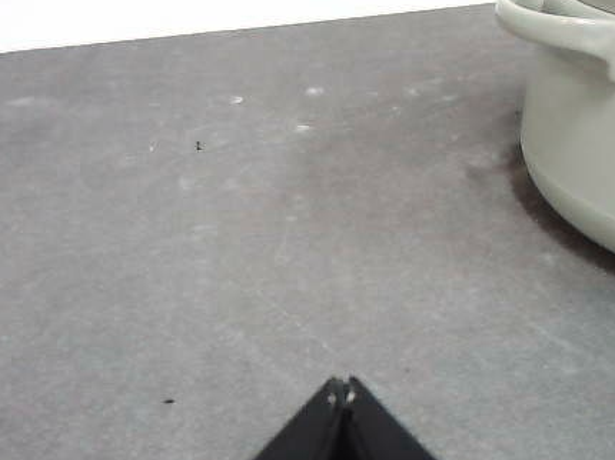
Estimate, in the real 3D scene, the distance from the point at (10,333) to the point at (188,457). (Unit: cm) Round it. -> 12
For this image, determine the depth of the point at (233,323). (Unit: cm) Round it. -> 31
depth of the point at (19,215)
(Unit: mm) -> 405
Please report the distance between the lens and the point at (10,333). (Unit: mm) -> 311
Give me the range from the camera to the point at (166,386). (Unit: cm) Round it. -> 27
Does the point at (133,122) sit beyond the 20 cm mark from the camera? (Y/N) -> Y
